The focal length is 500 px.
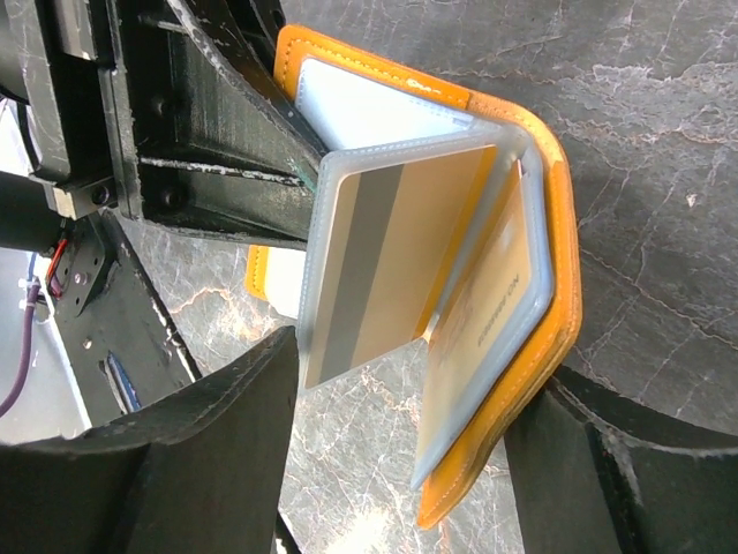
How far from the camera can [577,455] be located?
75mm

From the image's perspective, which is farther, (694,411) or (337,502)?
(337,502)

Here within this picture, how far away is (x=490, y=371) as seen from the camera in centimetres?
10.4

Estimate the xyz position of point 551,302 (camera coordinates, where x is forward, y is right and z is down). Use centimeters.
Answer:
(9.5, 3.6, 0.5)

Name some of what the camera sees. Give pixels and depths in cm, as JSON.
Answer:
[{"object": "striped gold card", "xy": [389, 266], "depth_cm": 13.6}]

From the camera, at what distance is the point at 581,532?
0.074m

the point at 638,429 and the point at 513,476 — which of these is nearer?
the point at 638,429

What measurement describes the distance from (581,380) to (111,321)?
14.93 inches

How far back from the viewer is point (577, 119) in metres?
0.179

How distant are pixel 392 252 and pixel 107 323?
0.335 metres

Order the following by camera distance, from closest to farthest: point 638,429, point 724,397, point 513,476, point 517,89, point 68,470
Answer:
point 68,470 → point 638,429 → point 513,476 → point 724,397 → point 517,89

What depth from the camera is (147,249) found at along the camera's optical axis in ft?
1.232

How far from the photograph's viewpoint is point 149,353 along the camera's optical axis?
1.159 ft

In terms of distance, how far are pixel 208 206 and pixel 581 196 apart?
0.131 meters

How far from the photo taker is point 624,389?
0.158 meters

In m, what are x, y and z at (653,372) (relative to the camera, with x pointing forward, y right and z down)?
(0.153, 0.091, 0.030)

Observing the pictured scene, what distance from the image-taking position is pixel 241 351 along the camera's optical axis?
28.9 cm

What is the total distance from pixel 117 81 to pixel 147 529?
124mm
